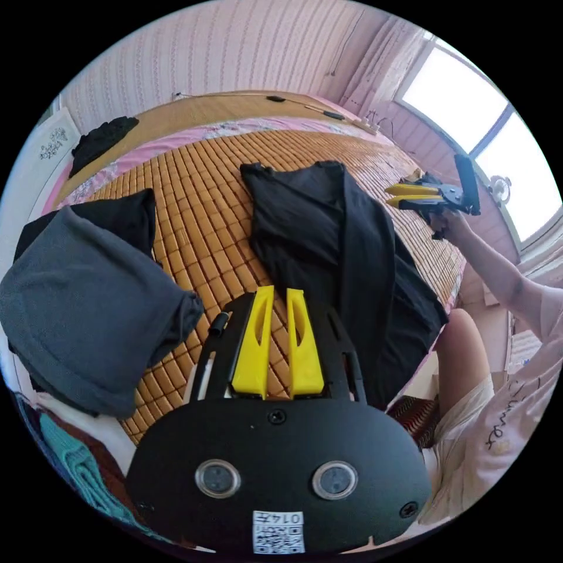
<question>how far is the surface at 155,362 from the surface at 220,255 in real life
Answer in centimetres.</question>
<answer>About 17.7 cm.</answer>
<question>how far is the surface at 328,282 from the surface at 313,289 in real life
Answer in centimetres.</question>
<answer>About 2.9 cm.</answer>
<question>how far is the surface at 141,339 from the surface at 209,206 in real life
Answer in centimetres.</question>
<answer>About 23.7 cm.</answer>
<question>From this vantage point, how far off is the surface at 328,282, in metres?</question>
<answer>About 0.257 m.</answer>
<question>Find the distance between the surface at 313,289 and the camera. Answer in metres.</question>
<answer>About 0.248 m.</answer>
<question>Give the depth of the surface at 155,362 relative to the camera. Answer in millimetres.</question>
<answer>About 163 mm.</answer>
